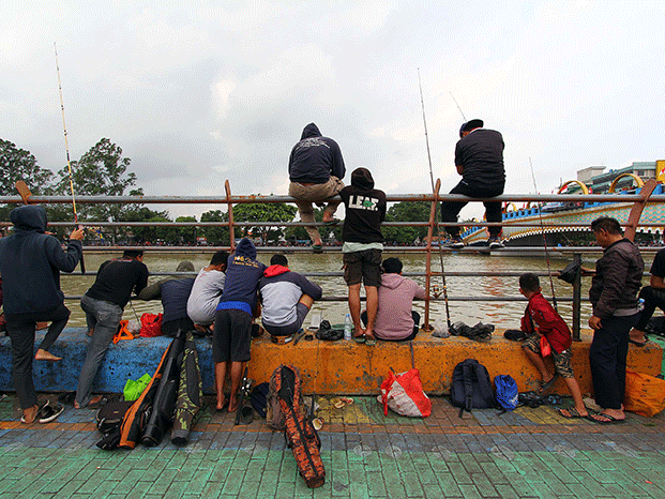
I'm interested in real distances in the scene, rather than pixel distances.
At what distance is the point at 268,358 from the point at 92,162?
3032 inches

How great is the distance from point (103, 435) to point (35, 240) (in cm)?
199

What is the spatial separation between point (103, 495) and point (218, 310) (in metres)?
1.67

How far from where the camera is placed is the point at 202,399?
137 inches

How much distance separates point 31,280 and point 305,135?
11.6 ft

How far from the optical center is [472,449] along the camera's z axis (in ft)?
9.73

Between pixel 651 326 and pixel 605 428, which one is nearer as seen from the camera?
pixel 605 428

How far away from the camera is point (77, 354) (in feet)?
12.5

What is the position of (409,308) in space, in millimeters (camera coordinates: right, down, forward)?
(880, 683, 3969)

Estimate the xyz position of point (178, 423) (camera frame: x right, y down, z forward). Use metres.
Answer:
(-1.38, 1.56, 3.04)

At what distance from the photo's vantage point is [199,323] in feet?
12.6

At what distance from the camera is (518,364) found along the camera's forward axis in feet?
12.9

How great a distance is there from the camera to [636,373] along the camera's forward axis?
12.2 ft

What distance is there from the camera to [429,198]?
13.8 feet

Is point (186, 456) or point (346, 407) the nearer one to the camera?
point (186, 456)

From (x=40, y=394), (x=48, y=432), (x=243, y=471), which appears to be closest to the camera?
(x=243, y=471)

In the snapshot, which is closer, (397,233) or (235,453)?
(235,453)

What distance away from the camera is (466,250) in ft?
14.8

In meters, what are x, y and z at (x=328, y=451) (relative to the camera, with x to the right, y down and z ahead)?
(-0.04, 1.70, 2.89)

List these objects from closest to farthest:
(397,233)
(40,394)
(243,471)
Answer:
(243,471)
(40,394)
(397,233)

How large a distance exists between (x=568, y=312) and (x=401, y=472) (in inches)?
544

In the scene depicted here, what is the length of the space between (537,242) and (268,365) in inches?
1836

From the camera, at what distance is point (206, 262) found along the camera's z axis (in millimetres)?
25255
